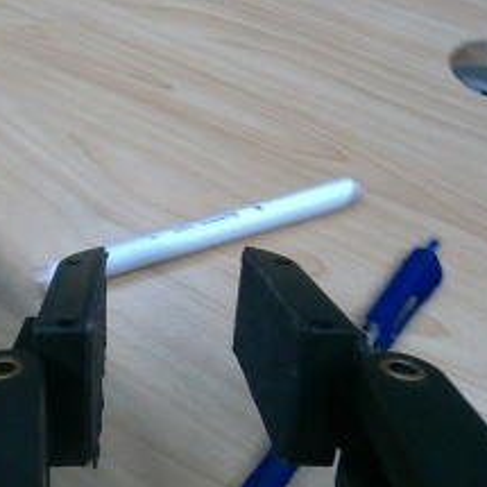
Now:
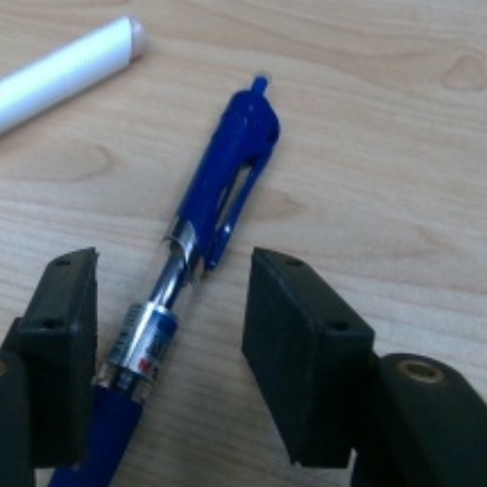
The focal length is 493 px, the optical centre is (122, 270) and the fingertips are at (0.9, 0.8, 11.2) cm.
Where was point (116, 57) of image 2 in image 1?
[338, 203]
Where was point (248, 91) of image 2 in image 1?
[425, 249]
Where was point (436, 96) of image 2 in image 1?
out of view
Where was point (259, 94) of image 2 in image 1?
[432, 250]
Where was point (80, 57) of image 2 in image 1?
[316, 199]
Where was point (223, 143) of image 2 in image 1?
[403, 279]
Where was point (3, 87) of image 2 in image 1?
[266, 207]
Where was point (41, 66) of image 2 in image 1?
[292, 199]
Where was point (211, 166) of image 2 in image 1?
[393, 292]
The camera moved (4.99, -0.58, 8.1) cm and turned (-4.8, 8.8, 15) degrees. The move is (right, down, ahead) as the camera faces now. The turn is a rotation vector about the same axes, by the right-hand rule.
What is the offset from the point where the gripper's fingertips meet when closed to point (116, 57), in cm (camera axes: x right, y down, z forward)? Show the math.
Match in image 1: (338, 203)
Lens distortion: small
With the camera's turn undone = (338, 203) rotated by (4.8, -8.8, -15) degrees = (228, 122)
Disparity in x = 228 - 116 = 112 px
Pixels from centre = 228 - 122 = 106 px
Depth = (focal length * move right - pixels from centre * move ahead) / disparity = (493 * 4.99 - 106 * 8.1) / 112 = (2460.07 - 858.6) / 112 = 1601.47 / 112 = 14.3 cm
Right of the camera = (x - centre x) * depth / focal length = (116 - 122) * 14.3 / 493 = -0.2 cm
Down from the camera = (y - centre y) * depth / focal length = (57 - 270) * 14.3 / 493 = -6.2 cm
From the fingertips = (right, down, depth) - fingertips = (-0.2, -6.2, 14.3) - (0.9, 0.8, 11.2) = (-1.1, -7.0, 3.1) cm
Between the fingers? no
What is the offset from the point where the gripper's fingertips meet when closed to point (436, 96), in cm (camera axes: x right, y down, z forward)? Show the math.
Match in image 1: out of view, so can't triangulate
Depth by eye ≈ 13.9 cm
Right of the camera = (x - centre x) * depth / focal length = (436 - 122) * 13.9 / 493 = 8.9 cm
Down from the camera = (y - centre y) * depth / focal length = (96 - 270) * 13.9 / 493 = -4.9 cm
From the fingertips = (right, down, depth) - fingertips = (8.9, -4.9, 13.9) - (0.9, 0.8, 11.2) = (8.0, -5.7, 2.7) cm
Between the fingers? no
